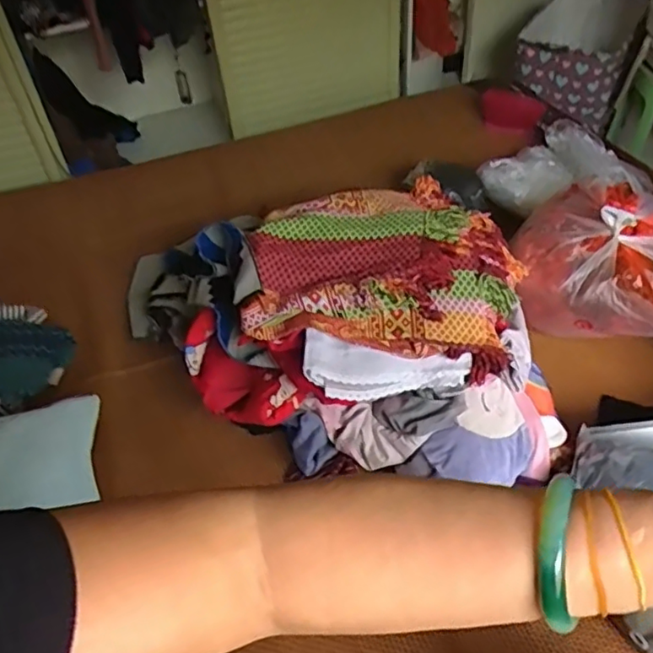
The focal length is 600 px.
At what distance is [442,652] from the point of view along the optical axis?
2.883 ft

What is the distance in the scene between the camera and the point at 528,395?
1.023 meters

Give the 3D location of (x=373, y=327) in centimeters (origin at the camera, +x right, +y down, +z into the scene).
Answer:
(7.4, 0.2, 95.6)

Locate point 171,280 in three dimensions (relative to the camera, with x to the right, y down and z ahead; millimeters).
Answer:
(-351, -104, 1366)

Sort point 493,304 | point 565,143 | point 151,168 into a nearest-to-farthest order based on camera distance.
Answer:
point 493,304 → point 565,143 → point 151,168

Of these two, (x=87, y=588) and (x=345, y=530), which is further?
(x=345, y=530)

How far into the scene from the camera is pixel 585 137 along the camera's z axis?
5.465 feet

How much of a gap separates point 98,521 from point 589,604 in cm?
22.3

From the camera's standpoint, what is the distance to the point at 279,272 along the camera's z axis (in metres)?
1.027

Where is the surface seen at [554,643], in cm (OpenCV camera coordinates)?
(31.6, 43.9, 83.5)

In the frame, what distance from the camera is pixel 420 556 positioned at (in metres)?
0.276

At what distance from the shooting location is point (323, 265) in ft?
3.439

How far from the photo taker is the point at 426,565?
0.274 m

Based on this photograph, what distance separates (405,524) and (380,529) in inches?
0.47

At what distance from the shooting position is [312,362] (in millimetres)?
922

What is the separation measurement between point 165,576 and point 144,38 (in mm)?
2732

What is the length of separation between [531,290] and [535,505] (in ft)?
3.164

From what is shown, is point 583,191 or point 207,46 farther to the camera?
point 207,46

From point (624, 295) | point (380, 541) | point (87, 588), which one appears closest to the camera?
point (87, 588)

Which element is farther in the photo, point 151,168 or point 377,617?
point 151,168

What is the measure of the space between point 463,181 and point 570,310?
0.514 m

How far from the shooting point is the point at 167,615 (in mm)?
247

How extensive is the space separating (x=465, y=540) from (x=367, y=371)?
68.1 cm
